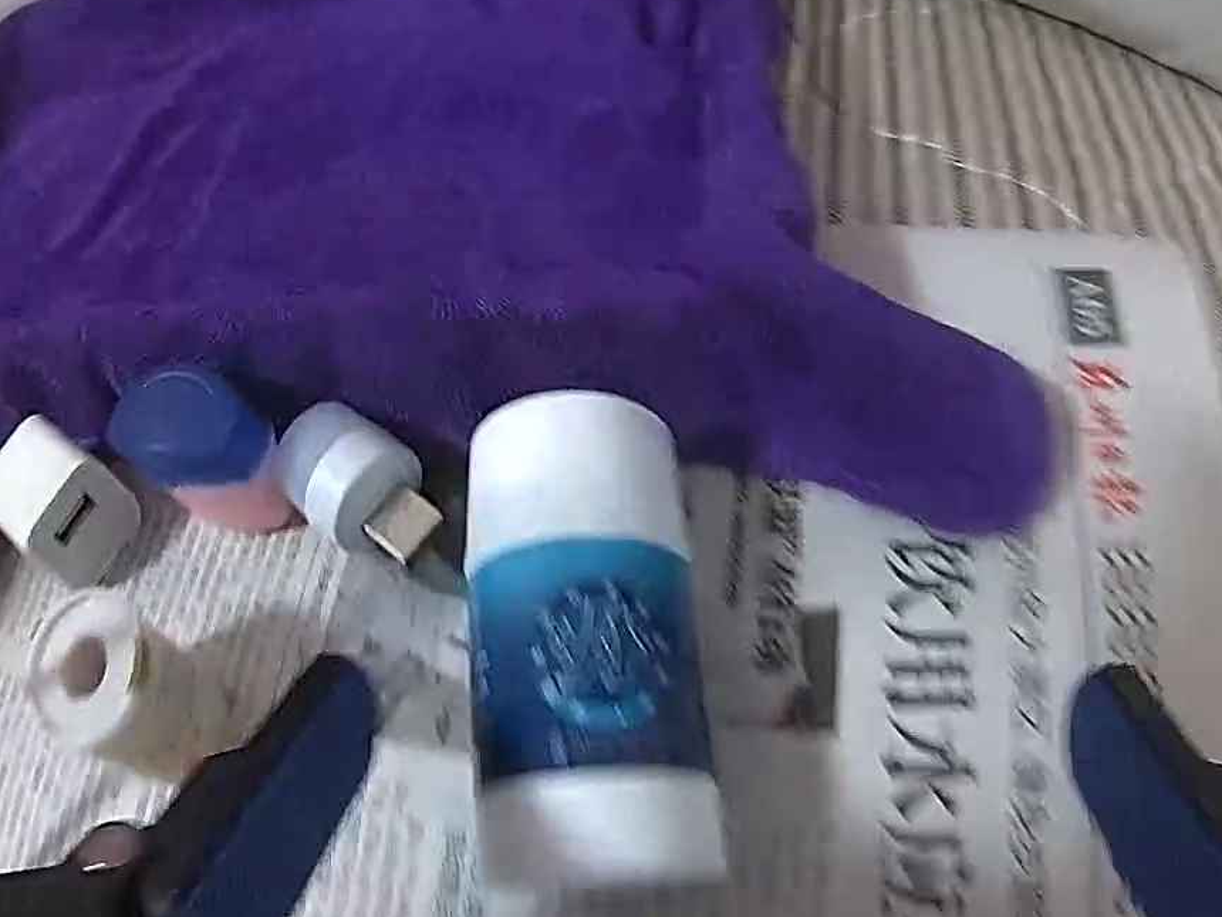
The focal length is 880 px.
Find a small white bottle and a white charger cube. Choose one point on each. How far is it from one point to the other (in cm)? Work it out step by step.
Small white bottle: at (597, 786), depth ≈ 10.6 cm
White charger cube: at (44, 491), depth ≈ 14.5 cm
Offset across the image ≈ 13.2 cm
Depth offset = 14.5 − 10.6 = 3.9 cm
Distance = √(offset across the image² + depth offset²) = √(13.2² + 3.9²) = 13.8 cm
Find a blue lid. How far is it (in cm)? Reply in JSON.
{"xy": [186, 427], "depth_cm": 14.3}
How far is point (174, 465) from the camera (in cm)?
14.2
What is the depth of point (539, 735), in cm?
11.0
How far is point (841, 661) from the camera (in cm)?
14.6
